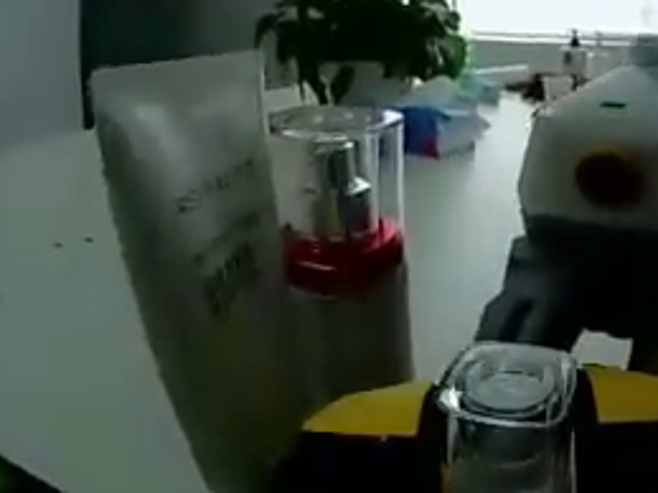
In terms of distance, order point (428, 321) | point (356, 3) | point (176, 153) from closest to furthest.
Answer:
point (176, 153) < point (428, 321) < point (356, 3)

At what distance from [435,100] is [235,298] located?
0.747 m

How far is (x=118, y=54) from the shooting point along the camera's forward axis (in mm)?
3200

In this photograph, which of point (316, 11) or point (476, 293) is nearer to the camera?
point (476, 293)

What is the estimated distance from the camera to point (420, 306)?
15.06 inches

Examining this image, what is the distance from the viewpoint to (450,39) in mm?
922

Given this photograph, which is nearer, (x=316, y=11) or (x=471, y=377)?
(x=471, y=377)

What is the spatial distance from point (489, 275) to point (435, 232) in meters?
0.104

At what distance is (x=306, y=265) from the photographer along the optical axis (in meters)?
0.156

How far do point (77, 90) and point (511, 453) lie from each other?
10.103 ft

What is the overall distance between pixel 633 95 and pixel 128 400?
11.85 inches

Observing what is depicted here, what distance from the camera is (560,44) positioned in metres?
2.007

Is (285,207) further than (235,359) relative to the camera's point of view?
Yes

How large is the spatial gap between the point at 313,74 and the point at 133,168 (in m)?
0.873

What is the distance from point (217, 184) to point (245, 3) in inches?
113.83

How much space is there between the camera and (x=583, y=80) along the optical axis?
1.286 meters

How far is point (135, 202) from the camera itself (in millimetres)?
96

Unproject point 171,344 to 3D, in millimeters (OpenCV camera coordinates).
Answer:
(-34, 21, 110)

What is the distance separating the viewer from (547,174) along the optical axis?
17.5 cm

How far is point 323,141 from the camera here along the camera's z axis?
5.89 inches

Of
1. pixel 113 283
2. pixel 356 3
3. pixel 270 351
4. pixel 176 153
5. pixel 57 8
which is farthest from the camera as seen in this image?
pixel 57 8

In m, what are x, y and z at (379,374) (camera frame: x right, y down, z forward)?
(0.015, 0.042, 0.172)

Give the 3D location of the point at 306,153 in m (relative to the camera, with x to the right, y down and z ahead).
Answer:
(-0.007, -0.025, 0.149)
